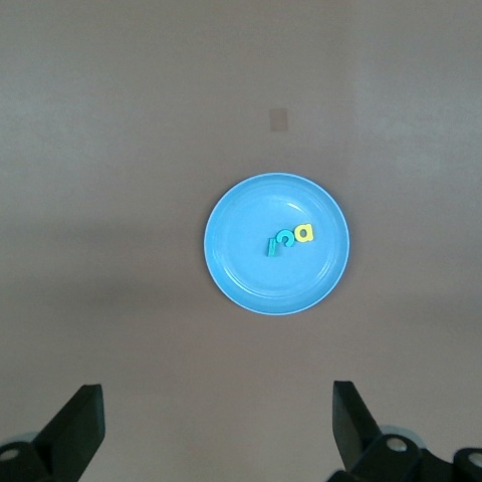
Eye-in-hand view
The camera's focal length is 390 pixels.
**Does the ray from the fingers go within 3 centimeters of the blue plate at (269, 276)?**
Nope

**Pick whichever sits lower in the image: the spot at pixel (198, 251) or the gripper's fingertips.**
The gripper's fingertips.

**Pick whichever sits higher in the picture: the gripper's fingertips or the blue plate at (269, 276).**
The blue plate at (269, 276).

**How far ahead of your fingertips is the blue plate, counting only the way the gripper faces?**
Approximately 39.6 centimeters.

